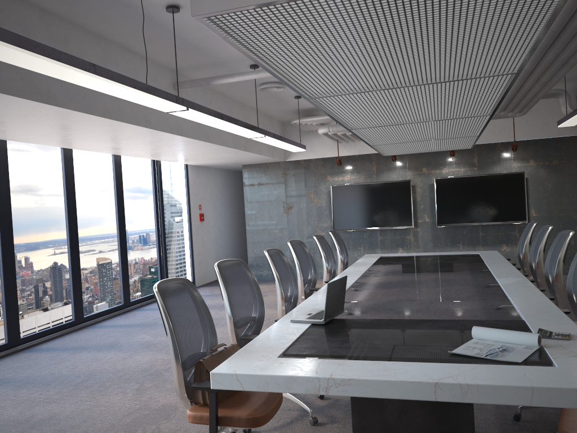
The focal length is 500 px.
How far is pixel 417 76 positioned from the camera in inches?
122

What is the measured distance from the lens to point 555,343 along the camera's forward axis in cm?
265

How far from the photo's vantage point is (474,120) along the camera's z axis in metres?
5.05

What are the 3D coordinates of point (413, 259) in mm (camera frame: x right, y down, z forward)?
(1689, 583, 6764)

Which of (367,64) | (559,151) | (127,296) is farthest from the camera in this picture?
(559,151)

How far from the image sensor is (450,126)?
17.4 feet

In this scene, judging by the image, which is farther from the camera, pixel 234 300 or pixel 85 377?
pixel 85 377

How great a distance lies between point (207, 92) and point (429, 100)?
4.11 meters

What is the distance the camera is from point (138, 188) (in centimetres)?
882

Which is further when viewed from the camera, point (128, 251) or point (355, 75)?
point (128, 251)

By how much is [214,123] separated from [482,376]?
12.1 feet

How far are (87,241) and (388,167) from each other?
5806 mm

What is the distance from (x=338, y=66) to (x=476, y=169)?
7.59 meters

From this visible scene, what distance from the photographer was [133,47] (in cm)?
532

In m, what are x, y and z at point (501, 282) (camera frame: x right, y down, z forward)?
(1.95, 0.61, 4.57)

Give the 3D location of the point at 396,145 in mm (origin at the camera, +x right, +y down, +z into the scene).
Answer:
(1491, -977, 6907)

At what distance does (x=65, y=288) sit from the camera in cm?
698

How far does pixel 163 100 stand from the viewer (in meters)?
3.96

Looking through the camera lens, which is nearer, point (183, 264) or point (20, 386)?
point (20, 386)

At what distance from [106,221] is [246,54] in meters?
6.22

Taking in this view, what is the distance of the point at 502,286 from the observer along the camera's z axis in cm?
437

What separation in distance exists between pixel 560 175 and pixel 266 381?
28.1 feet

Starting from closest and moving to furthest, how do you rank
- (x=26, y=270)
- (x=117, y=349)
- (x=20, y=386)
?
(x=20, y=386) < (x=117, y=349) < (x=26, y=270)
